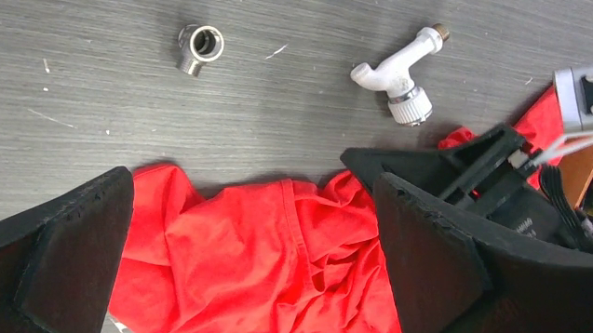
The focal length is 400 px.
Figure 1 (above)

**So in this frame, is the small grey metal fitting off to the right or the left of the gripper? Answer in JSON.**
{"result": "left"}

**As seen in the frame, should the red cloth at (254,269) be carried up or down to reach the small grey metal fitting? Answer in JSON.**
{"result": "up"}

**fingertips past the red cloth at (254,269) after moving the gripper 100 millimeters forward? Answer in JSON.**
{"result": true}

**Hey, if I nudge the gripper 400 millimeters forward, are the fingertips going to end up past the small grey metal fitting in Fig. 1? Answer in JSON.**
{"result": true}

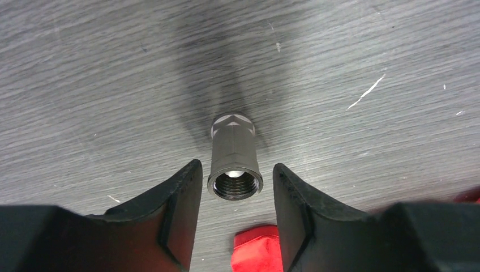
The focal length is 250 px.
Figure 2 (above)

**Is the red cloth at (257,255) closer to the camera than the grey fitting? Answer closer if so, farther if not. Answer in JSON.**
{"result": "farther"}

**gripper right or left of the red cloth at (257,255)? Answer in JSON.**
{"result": "left"}

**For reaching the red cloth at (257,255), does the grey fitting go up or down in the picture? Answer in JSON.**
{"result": "down"}

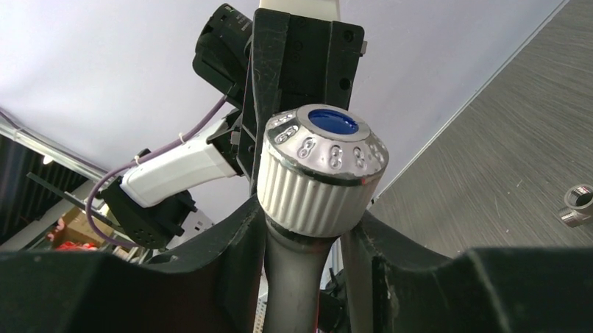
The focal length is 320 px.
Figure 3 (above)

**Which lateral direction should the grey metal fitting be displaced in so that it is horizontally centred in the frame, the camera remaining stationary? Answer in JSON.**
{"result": "left"}

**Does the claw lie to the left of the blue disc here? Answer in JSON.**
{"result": true}

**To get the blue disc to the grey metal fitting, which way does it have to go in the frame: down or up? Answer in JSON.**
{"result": "down"}

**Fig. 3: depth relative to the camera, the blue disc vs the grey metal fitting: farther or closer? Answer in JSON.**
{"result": "closer"}

